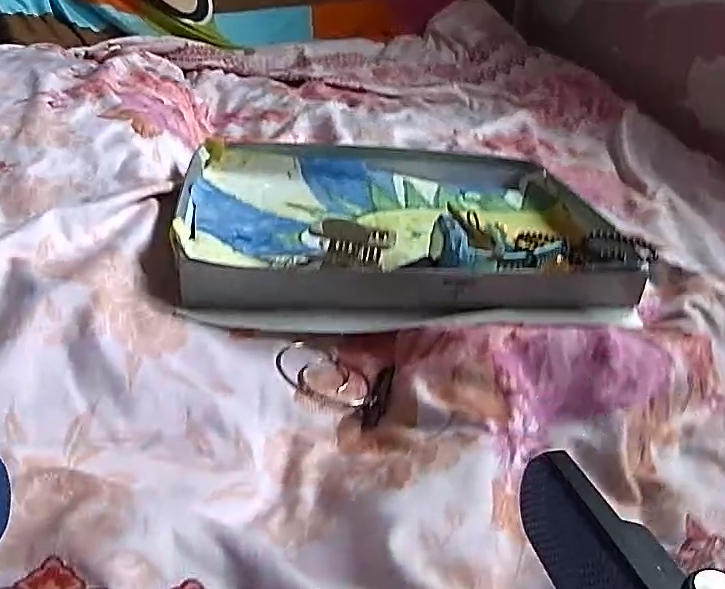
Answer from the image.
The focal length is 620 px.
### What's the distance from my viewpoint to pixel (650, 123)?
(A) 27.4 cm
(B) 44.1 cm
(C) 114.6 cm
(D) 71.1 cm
C

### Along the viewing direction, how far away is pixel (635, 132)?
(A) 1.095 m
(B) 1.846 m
A

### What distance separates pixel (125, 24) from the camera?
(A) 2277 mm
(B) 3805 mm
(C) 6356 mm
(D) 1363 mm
D

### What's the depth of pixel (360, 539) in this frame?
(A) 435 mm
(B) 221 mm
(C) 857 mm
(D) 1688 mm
B

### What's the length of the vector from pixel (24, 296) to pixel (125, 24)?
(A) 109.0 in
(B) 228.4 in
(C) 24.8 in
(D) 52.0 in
D

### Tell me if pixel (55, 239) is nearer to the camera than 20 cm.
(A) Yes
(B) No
B

